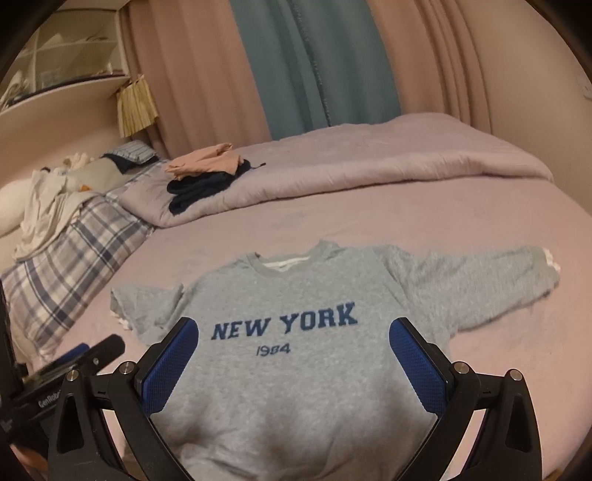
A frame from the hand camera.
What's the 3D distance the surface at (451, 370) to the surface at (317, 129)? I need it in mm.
1387 millimeters.
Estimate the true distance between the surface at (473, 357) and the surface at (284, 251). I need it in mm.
377 millimeters.
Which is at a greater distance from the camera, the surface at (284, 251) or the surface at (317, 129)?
The surface at (317, 129).
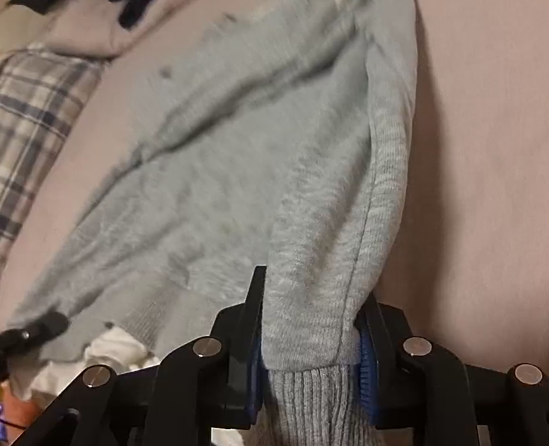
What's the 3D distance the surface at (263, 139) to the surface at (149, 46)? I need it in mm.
618 millimeters.
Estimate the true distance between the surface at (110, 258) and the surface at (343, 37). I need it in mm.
290 millimeters.
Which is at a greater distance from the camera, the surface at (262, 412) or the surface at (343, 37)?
The surface at (343, 37).
